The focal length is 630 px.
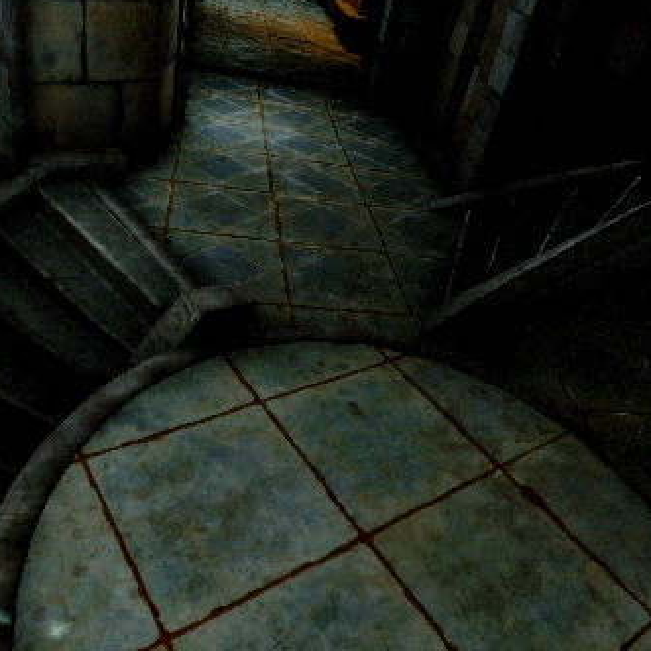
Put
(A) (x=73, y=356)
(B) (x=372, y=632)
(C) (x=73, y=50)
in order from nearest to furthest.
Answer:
(B) (x=372, y=632) < (A) (x=73, y=356) < (C) (x=73, y=50)

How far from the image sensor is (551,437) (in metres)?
3.94

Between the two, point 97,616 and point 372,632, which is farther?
point 372,632

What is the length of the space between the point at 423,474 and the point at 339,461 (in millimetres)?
473

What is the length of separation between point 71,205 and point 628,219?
4006 millimetres

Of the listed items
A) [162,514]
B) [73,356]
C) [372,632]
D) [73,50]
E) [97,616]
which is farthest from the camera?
[73,50]

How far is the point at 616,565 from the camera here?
3240mm

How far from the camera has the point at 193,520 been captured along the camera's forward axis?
2.97m

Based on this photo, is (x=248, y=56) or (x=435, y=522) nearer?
(x=435, y=522)

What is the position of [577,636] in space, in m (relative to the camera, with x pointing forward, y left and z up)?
(2.88, -1.13, -1.39)

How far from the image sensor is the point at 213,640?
255cm

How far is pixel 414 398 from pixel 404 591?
1.34m

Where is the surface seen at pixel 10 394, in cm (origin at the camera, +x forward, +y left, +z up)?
(417, 207, -45)

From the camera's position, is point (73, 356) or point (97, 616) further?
point (73, 356)

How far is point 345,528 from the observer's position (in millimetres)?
3100

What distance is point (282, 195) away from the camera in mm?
6020

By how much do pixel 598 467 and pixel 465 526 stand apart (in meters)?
1.09

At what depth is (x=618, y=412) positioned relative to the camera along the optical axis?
14.1 feet

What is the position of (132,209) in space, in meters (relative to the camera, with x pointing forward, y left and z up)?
(5.08, 1.56, 0.95)

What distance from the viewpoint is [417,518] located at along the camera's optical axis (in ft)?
10.6

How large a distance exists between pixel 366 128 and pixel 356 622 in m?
6.69

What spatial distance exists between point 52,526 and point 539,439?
2.76 m

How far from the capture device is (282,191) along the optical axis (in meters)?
6.09
